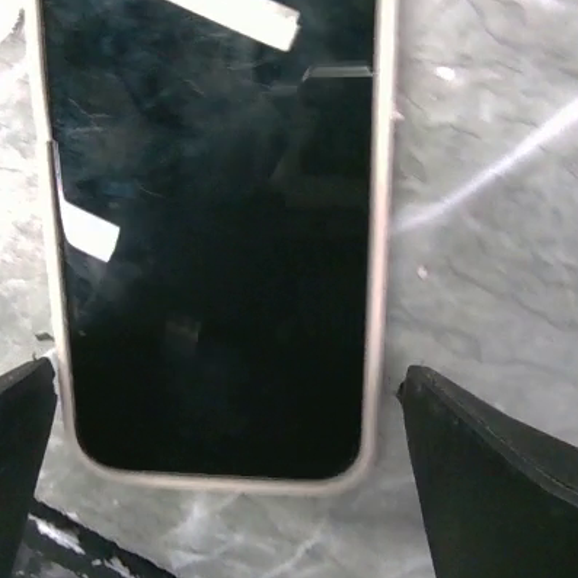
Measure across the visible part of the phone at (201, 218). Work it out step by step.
Actual span ≈ 8.0 cm
Opposite edges: (50, 214), (386, 223)
Apparent span = √((386 − 50)² + (223 − 214)²) = 336 px
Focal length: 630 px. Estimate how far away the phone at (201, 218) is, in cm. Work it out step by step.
Distance from the camera = focal length × actual span / apparent span = 630 × 8.0 / 336 = 15.0 cm
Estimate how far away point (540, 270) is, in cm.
14.4
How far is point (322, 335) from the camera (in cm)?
15.1
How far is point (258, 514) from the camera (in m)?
0.169
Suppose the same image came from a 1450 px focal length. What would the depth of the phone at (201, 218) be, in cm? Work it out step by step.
Distance from the camera = focal length × actual span / apparent span = 1450 × 8.0 / 336 = 34.5 cm
